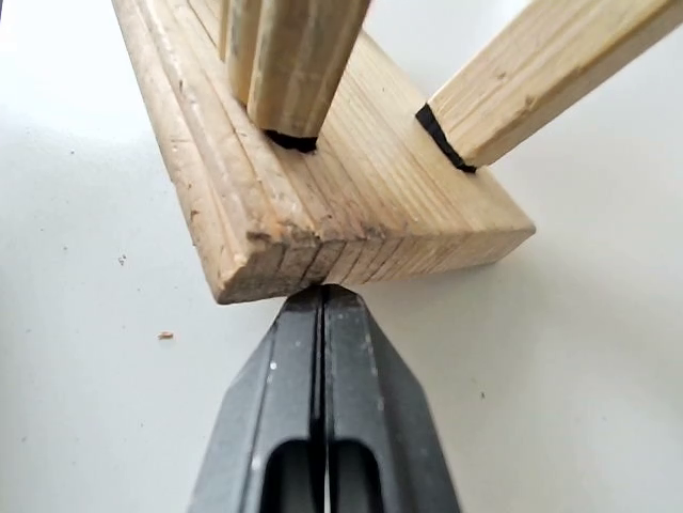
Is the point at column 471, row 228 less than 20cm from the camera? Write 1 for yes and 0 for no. 1
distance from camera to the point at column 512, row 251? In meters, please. 0.160m, roughly.
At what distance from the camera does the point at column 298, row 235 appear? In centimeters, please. Maybe 7.0cm.
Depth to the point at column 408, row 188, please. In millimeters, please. It's 102mm away.
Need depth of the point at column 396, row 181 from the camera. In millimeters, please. Roughly 101mm.
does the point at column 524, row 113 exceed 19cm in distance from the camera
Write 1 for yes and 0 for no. 0
